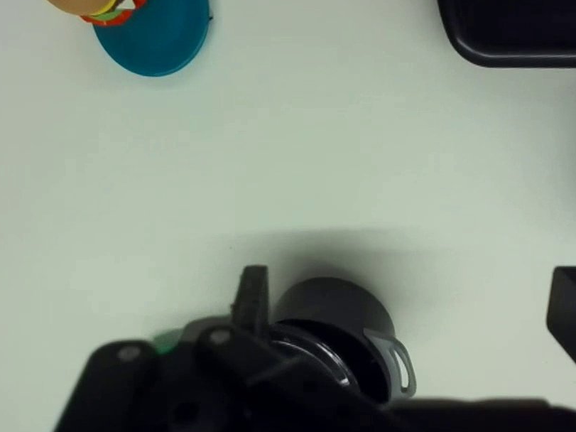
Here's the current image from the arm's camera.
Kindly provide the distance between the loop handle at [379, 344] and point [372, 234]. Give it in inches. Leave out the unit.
4.0
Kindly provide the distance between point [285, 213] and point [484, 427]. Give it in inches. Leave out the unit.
14.0
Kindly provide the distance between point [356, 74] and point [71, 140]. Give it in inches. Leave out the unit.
9.9
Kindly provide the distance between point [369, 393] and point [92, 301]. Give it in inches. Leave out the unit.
11.2
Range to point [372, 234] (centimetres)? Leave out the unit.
43.1
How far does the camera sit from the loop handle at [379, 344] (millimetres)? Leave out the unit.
363
